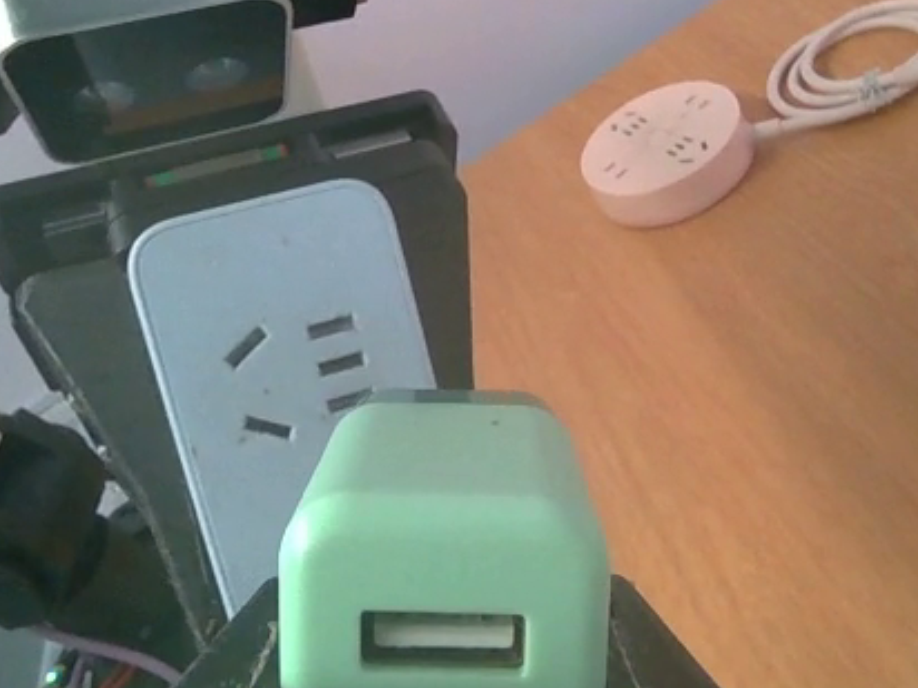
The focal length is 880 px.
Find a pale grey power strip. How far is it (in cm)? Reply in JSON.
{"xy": [275, 299], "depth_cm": 14.5}
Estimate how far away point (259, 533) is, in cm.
14.6
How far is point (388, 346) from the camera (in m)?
0.149
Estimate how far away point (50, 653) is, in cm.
54.7
